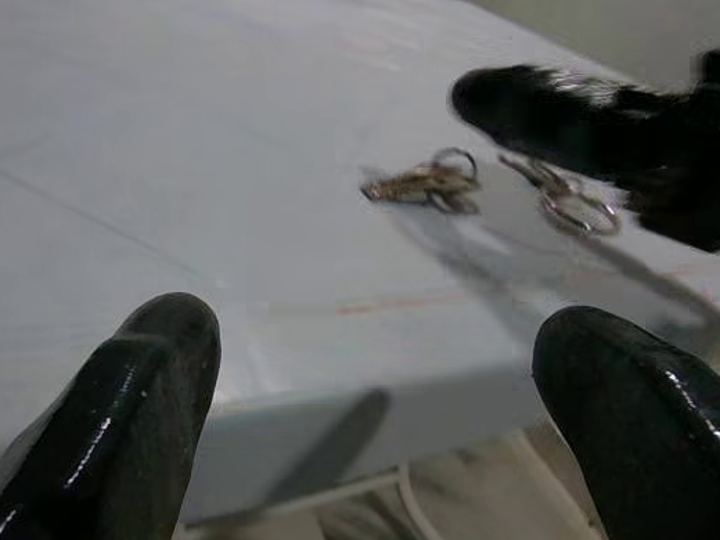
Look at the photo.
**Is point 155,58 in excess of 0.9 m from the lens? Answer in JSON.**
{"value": false}

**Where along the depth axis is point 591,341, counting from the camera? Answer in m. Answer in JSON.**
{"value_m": 0.088}

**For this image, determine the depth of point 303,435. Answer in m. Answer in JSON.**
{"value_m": 0.155}

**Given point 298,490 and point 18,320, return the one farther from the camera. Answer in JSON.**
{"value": "point 298,490"}

